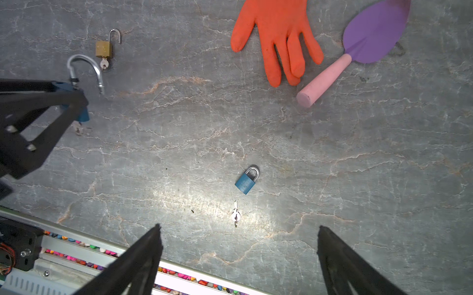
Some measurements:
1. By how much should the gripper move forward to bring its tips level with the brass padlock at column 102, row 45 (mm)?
270 mm from the fingertips.
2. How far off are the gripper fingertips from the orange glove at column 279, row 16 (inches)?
I estimate 11.3 in.
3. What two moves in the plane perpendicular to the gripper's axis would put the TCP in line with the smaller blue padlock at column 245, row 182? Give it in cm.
You'd move 1.3 cm right and 8.7 cm down.
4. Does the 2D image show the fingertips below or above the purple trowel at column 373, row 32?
In the 2D image, the fingertips are below the purple trowel at column 373, row 32.
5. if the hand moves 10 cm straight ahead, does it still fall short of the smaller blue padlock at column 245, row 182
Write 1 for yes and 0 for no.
1
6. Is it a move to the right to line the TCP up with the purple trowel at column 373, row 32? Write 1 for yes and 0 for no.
1
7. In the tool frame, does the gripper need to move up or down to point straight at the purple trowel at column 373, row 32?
Move the gripper up.
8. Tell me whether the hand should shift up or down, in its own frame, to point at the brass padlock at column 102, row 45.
Move the gripper up.
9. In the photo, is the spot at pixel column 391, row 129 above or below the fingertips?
In the photo, the spot at pixel column 391, row 129 is above the fingertips.
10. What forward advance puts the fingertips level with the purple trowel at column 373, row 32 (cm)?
23.4 cm forward.
